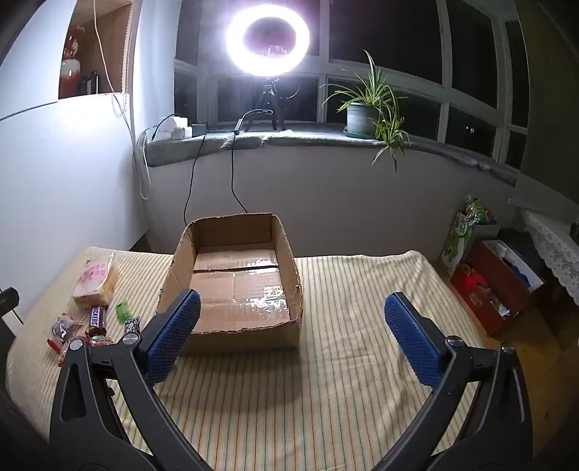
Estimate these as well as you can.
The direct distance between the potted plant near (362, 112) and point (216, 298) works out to 63.0 cm.
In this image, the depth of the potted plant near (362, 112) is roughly 59.2 cm.
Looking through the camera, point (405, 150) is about 59.3 cm away.
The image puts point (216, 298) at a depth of 31.3 cm.
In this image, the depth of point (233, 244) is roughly 43.7 cm.
